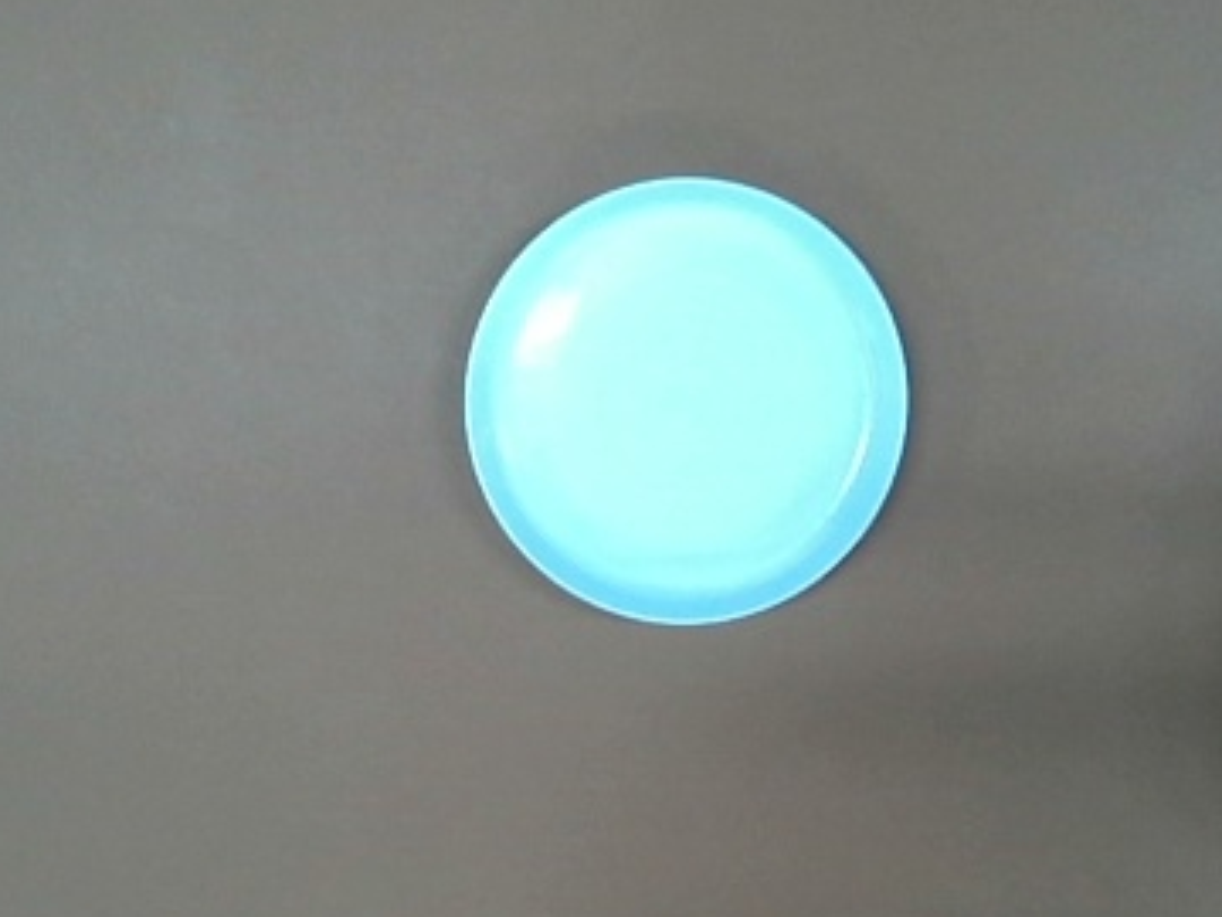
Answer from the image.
- true width of the blue plate (inches): 7.2
- the blue plate depth (inches): 22.1
